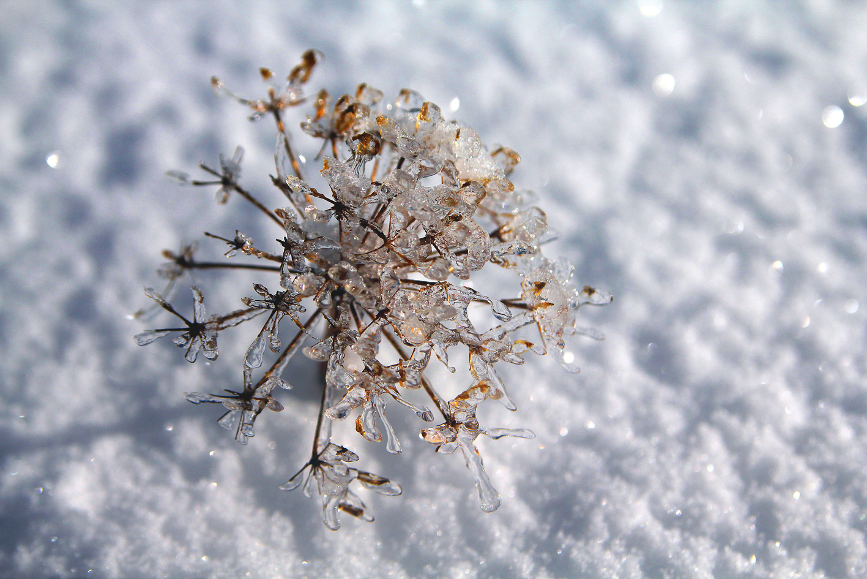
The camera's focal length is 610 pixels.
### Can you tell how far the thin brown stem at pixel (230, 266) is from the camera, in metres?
Looks like 0.087 metres.

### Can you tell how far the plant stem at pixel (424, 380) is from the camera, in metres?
Looks like 0.083 metres.

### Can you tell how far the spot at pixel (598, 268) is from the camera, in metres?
Looks like 0.112 metres.

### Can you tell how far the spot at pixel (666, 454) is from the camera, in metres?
Looks like 0.101 metres.

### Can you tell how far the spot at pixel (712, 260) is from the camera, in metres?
Looks like 0.113 metres.

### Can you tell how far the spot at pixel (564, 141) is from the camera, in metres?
Looks like 0.119 metres.

